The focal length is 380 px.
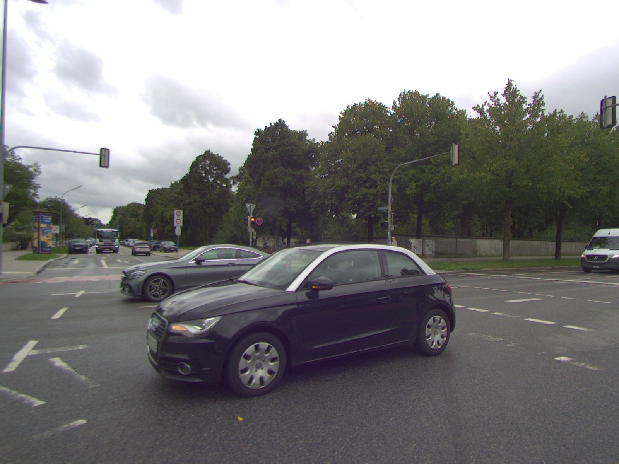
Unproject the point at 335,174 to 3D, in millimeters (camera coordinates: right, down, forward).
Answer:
(2375, -4922, 34228)

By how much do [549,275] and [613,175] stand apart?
16.9 meters

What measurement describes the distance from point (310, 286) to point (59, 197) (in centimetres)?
5617

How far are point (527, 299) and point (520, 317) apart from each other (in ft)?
9.52

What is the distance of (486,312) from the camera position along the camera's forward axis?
762 cm

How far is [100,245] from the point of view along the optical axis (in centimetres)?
4681

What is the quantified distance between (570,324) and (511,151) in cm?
2215

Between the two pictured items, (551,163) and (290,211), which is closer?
(551,163)

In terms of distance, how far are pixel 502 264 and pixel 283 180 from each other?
68.6 ft

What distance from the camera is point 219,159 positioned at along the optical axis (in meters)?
69.6

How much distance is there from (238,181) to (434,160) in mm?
35248

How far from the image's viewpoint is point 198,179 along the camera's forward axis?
239ft

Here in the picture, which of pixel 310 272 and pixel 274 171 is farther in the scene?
pixel 274 171

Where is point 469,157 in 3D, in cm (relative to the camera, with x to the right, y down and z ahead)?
(1285, -580, 3044)

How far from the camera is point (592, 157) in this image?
96.1ft

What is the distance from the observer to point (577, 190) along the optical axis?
28.4m

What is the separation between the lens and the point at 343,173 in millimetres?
32749

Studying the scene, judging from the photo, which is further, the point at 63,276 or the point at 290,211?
the point at 290,211

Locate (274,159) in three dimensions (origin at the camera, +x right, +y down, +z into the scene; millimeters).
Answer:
(-3473, -7060, 38680)

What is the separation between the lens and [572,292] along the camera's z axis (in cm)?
1098

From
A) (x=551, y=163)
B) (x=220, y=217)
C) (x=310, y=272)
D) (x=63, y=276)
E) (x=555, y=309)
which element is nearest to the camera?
(x=310, y=272)

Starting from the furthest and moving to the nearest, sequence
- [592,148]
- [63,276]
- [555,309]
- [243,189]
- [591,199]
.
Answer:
1. [243,189]
2. [591,199]
3. [592,148]
4. [63,276]
5. [555,309]

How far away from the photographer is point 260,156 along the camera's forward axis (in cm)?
3866
